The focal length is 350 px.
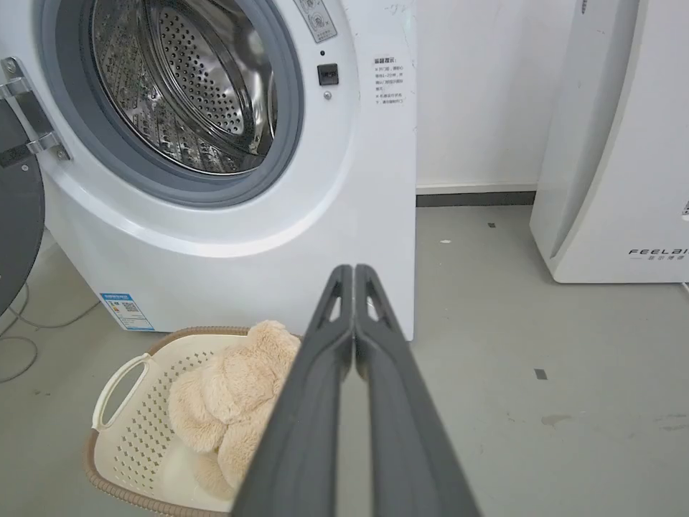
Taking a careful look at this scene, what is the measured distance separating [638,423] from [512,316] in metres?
0.255

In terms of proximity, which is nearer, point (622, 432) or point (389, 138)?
point (389, 138)

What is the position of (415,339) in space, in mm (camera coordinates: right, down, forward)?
(138, 157, 684)

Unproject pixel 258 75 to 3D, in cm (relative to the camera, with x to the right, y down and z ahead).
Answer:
(-18.7, -39.6, 75.5)

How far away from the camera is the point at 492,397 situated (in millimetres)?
580

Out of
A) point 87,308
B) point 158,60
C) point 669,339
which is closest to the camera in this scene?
point 669,339

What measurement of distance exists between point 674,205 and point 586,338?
0.270 metres

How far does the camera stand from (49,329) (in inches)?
32.87

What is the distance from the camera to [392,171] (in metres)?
0.436

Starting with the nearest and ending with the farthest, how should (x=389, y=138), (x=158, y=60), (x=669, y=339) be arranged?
(x=389, y=138) < (x=669, y=339) < (x=158, y=60)

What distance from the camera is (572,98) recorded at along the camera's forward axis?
60.6 centimetres

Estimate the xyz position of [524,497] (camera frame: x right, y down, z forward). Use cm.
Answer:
(24.2, 32.1, 46.5)

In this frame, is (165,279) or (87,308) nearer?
(165,279)

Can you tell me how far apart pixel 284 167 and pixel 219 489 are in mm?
449

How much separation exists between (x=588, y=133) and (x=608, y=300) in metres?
0.345

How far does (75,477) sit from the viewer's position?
0.552 meters

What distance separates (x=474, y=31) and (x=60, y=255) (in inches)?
51.24

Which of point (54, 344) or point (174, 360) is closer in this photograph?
point (174, 360)

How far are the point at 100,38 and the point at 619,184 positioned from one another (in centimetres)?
83.5

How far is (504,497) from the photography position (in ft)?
1.540

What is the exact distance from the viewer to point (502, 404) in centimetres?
56.9

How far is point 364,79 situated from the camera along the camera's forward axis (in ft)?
1.225

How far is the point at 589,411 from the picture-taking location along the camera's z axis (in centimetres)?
54.0
